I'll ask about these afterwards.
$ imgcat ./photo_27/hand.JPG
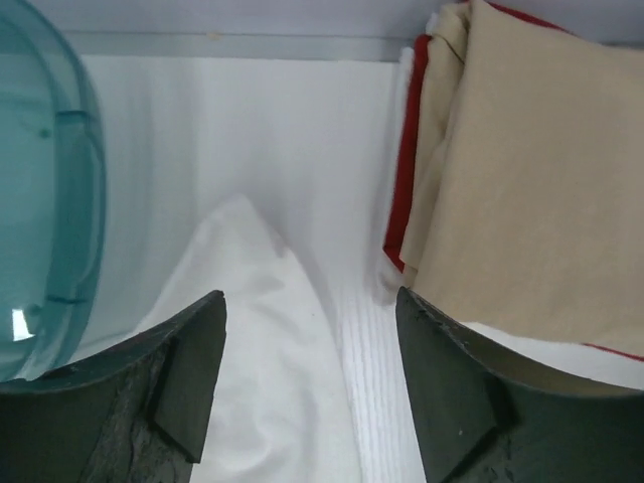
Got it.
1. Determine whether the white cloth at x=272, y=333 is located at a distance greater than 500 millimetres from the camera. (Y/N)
N
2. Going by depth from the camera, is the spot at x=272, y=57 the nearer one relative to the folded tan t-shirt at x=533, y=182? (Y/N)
N
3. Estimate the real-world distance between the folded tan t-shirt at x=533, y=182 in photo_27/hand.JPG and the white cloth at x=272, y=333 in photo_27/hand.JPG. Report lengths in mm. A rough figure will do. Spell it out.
Two hundred thirteen millimetres
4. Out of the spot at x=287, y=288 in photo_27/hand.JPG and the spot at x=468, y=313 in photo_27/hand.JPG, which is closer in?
The spot at x=468, y=313 in photo_27/hand.JPG
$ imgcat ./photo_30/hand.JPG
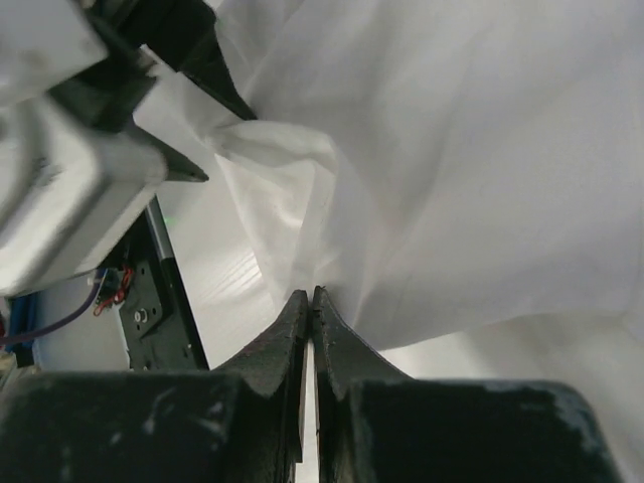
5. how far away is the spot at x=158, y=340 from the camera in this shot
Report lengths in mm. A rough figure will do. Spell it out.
Three hundred sixty-three millimetres
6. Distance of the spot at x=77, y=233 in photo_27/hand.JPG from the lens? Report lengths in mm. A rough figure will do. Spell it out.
Two hundred twenty millimetres
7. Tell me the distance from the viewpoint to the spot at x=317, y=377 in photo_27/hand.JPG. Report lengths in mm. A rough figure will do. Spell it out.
Three hundred four millimetres
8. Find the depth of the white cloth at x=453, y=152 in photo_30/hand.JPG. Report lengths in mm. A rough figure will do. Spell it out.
One hundred sixty-eight millimetres
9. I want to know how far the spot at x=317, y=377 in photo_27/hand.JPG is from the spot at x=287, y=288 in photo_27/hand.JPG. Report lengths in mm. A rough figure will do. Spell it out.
Seventy-three millimetres
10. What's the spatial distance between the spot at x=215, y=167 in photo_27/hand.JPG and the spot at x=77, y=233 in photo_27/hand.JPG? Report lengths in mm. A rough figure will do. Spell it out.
One hundred fifteen millimetres
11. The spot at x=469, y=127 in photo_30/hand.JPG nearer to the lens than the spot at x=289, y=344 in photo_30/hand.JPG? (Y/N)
N
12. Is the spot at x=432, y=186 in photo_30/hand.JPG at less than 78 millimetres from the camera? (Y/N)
N
